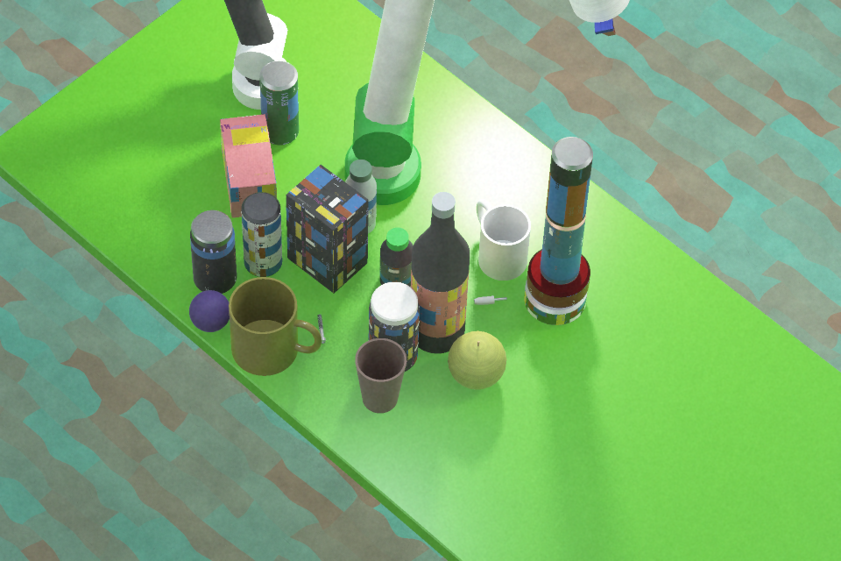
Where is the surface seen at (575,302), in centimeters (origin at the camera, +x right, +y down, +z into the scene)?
(20.9, 3.0, 381.9)

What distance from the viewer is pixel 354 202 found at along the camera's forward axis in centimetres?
377.0

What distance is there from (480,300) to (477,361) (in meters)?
0.15

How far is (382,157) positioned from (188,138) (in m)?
0.31

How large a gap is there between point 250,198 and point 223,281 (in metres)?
0.13

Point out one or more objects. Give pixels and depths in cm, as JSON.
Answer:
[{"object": "ball", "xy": [209, 311], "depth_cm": 378.8}, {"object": "box", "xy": [327, 228], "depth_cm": 375.4}]

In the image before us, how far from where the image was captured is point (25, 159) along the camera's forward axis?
3.99 meters

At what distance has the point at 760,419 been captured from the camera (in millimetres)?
3774

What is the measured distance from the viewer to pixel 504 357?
3.76m

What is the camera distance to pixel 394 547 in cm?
448.5

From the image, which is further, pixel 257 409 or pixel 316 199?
pixel 257 409

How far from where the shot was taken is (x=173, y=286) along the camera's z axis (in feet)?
12.70

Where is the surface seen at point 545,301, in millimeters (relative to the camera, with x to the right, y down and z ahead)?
(169, 29, 3814)

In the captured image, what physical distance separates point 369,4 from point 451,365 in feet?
4.88

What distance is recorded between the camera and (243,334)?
372.3 centimetres

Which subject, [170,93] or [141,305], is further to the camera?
[141,305]

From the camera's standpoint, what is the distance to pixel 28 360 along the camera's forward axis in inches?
183.66

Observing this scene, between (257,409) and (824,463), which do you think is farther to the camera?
(257,409)
